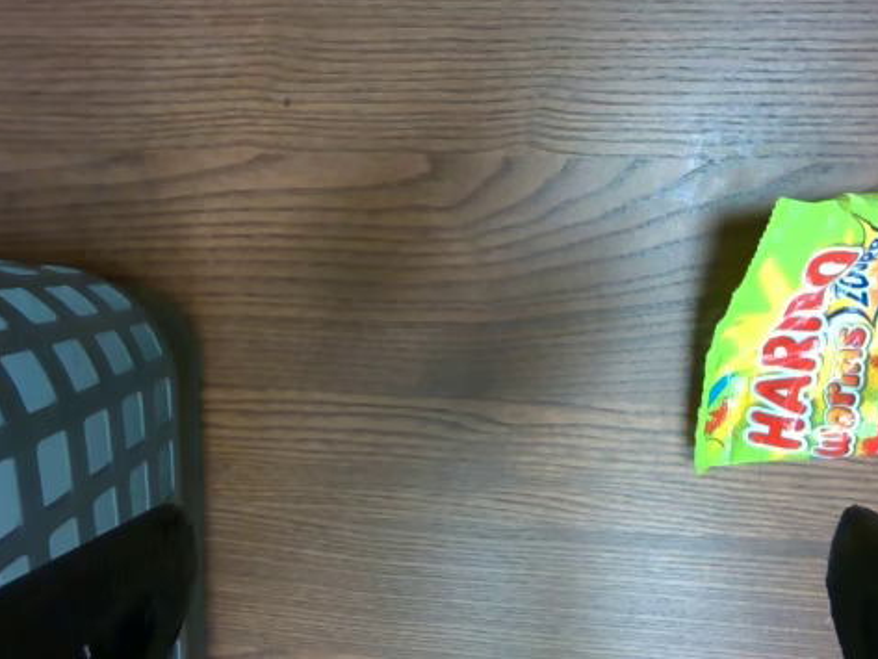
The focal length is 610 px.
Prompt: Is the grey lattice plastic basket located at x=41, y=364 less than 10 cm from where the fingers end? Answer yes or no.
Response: No

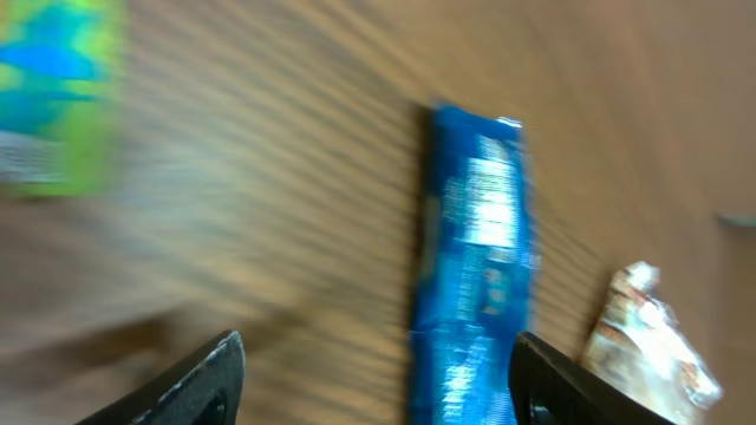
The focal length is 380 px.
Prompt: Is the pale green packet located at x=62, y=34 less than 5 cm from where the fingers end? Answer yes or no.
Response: No

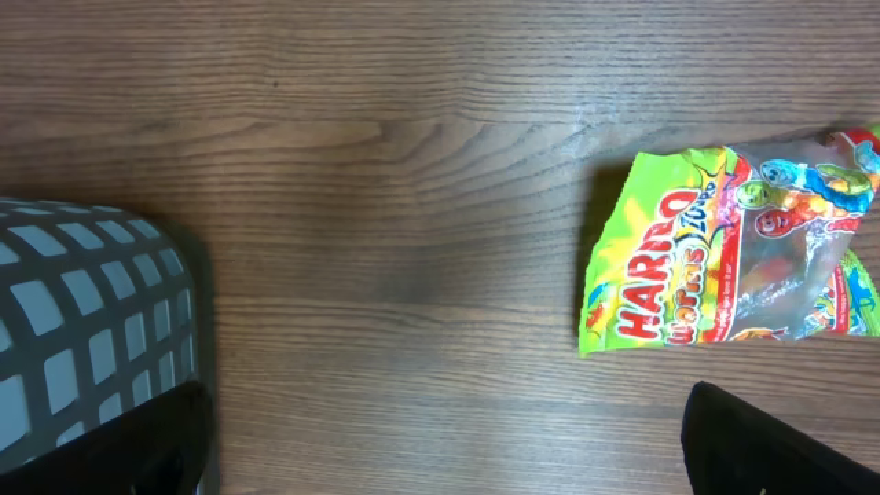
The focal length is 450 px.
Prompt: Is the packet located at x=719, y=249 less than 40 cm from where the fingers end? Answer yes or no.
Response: Yes

